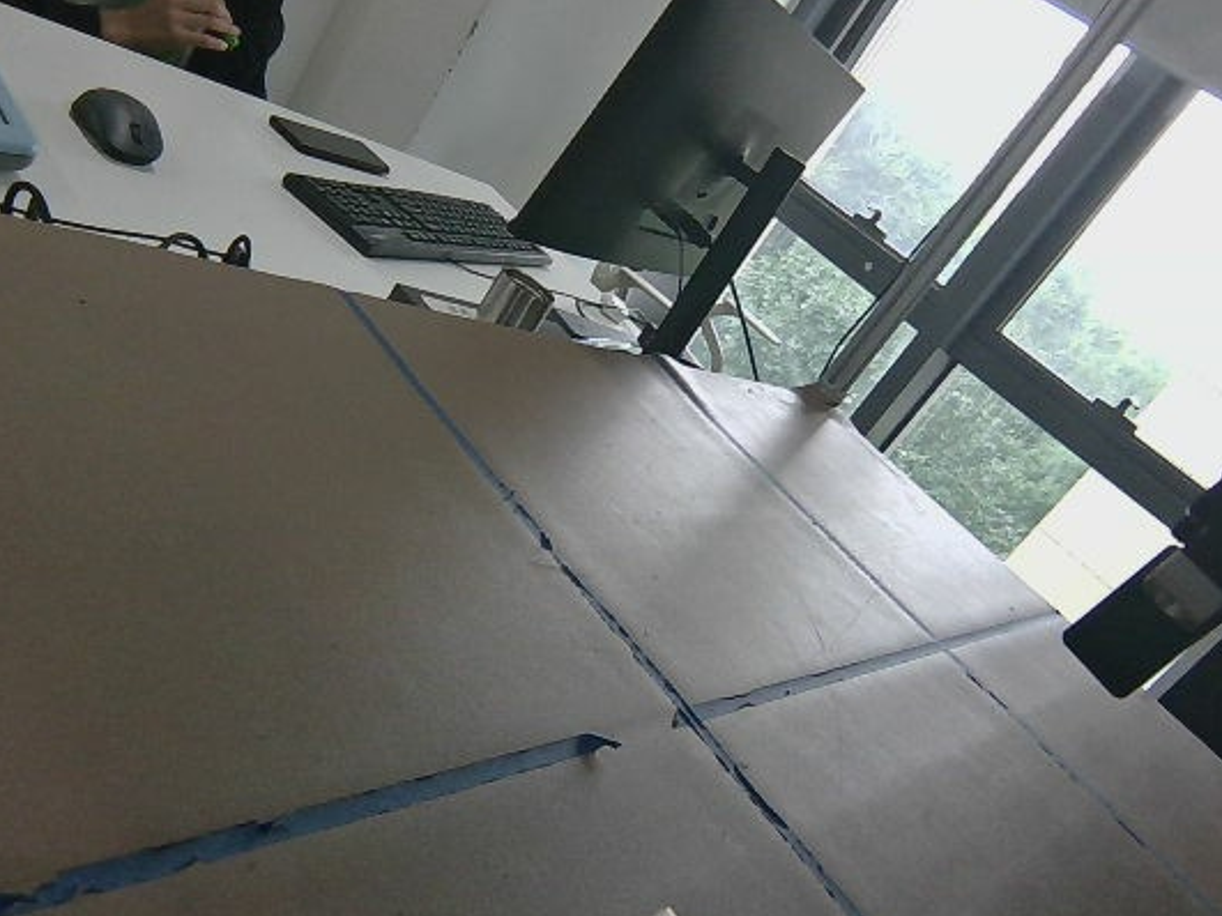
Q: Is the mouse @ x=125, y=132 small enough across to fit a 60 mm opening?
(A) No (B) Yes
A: A
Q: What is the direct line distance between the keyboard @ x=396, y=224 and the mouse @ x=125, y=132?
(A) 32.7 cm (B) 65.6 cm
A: A
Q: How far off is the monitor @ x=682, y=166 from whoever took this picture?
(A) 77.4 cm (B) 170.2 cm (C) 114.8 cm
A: C
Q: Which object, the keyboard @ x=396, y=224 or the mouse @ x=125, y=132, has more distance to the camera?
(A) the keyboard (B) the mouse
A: A
